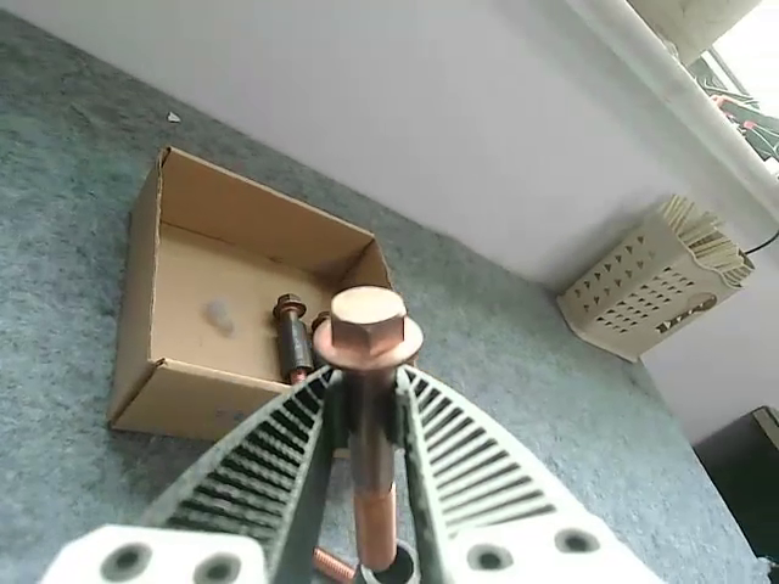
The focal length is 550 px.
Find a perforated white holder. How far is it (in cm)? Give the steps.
Position in the image: (648, 288)
Endpoints: (593, 344), (691, 254)
Apparent size = √((691 − 593)² + (344 − 254)²) = 133 px
Real size ≈ 15.5 cm
Depth = focal length × real size ÷ apparent size = 550 × 15.5 ÷ 133 = 64.1 cm
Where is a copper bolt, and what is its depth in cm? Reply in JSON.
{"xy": [329, 565], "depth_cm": 25.6}
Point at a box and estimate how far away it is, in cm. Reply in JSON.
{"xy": [214, 234], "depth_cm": 35.2}
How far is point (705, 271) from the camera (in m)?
0.615
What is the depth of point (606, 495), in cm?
47.1
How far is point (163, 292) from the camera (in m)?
0.302
